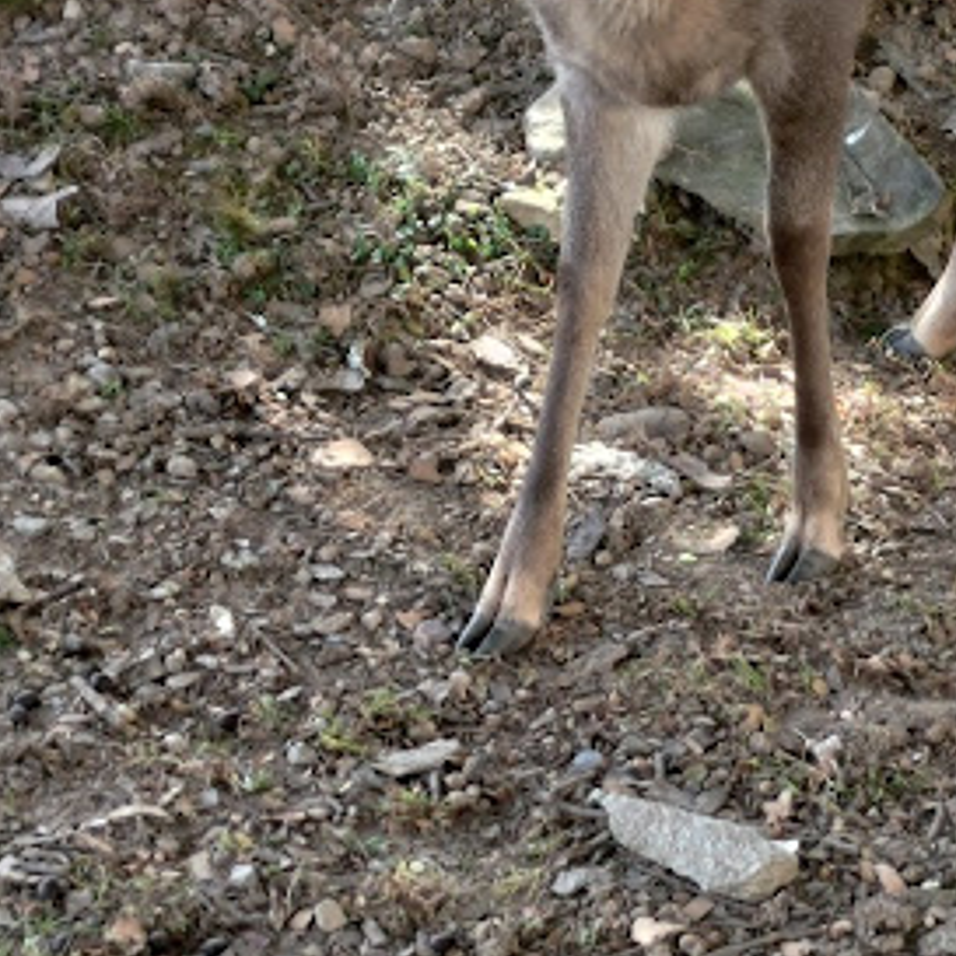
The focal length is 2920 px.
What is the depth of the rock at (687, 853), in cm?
449.2
